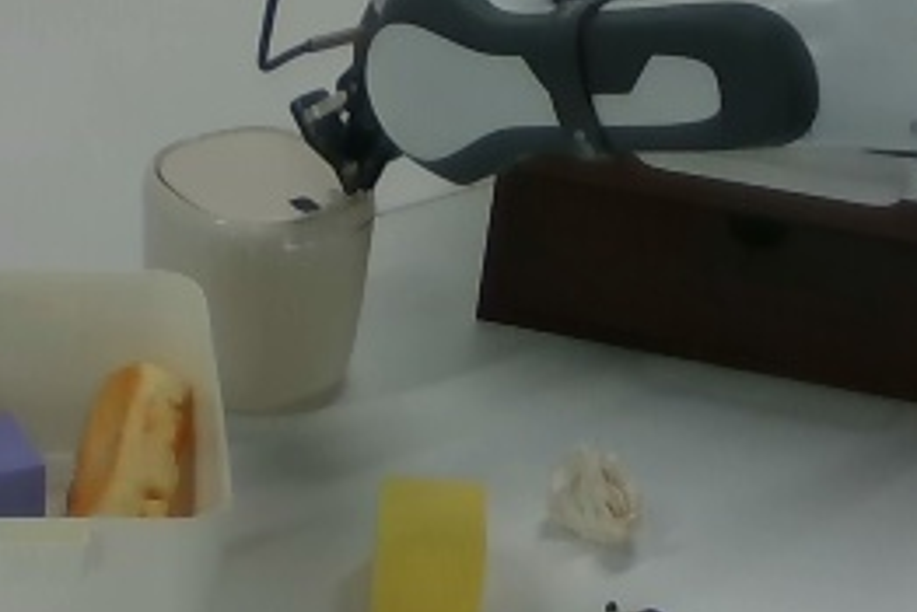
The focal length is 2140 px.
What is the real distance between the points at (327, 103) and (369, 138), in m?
0.044
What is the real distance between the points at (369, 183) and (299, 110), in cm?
10.9
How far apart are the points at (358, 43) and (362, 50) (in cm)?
0.5
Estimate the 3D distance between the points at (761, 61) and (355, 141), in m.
0.446
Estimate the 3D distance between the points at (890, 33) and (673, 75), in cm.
9.1
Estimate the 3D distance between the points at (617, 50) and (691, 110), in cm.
4.1
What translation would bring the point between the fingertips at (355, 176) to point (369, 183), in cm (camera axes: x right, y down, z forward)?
0.8, 0.5, -0.6
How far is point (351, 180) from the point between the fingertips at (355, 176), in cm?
1.9
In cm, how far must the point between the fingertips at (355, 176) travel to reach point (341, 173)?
2.6
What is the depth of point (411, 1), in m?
0.963
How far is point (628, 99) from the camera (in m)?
0.880
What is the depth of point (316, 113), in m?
1.193
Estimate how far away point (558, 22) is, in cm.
89.7
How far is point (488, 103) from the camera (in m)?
0.939
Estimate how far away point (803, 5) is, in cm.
82.2
